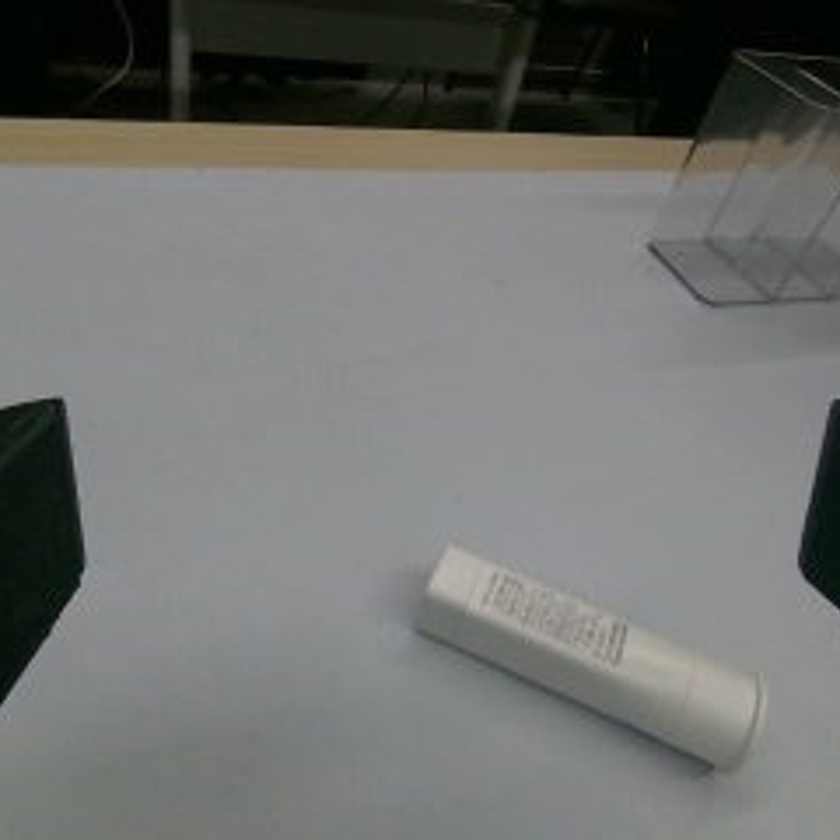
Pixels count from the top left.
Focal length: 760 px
To fit around the white squeeze tube, the fingers should spread 2 centimeters.
The overall length of the white squeeze tube works out to 9 centimeters.
Measured from the camera, the white squeeze tube is 20 centimeters away.
